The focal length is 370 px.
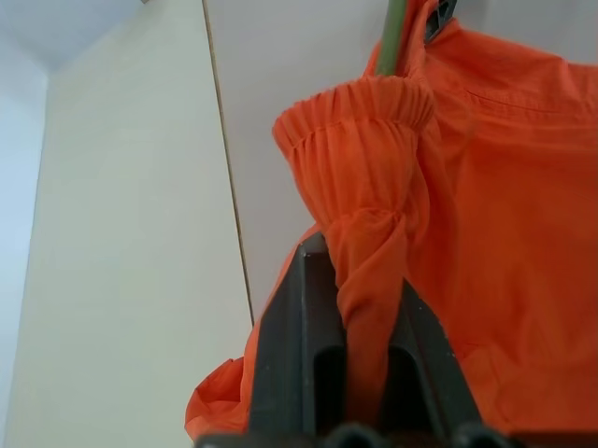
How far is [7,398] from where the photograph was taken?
0.461 m

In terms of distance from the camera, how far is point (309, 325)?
0.059 m

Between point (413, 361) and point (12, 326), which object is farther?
point (12, 326)

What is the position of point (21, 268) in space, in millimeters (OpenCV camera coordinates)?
(-410, 65, 535)

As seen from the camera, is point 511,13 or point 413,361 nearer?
point 413,361

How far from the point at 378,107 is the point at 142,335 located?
0.403m

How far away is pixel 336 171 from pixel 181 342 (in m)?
0.350

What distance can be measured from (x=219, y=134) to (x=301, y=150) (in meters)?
0.391

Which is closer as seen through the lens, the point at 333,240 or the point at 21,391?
the point at 333,240

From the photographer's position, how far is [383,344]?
6.0 centimetres

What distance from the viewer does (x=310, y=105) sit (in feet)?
0.247

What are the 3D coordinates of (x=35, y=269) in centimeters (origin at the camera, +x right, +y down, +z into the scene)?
(-39.9, 6.8, 55.1)

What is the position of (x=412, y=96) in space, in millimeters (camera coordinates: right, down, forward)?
(23, -26, 74)

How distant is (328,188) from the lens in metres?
0.070

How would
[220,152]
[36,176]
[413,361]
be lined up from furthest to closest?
1. [36,176]
2. [220,152]
3. [413,361]

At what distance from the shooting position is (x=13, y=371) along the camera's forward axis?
0.481 meters

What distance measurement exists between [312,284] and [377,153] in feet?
0.090

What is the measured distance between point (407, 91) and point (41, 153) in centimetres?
75.9

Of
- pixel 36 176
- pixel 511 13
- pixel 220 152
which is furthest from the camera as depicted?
pixel 36 176

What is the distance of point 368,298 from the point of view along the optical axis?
0.061m

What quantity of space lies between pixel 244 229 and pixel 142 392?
19.9cm

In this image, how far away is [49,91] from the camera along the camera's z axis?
0.724 m

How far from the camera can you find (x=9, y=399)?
18.32 inches
